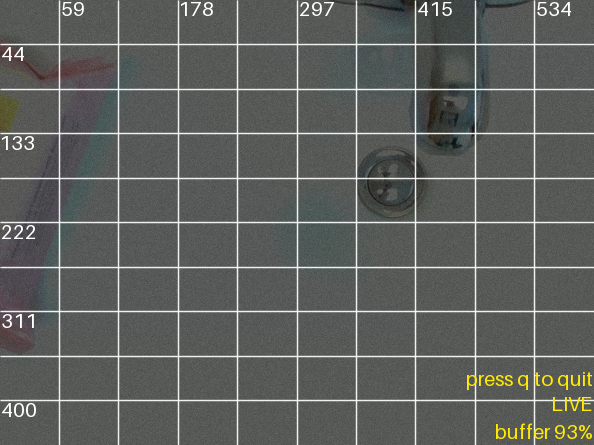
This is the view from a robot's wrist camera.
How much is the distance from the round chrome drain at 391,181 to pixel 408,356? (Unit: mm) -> 149
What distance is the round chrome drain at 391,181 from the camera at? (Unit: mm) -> 479
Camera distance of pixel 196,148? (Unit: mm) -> 507
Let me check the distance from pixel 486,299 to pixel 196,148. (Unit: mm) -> 287
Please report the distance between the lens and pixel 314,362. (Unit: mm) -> 474
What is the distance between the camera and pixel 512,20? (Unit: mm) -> 489
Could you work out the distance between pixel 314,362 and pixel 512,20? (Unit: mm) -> 343
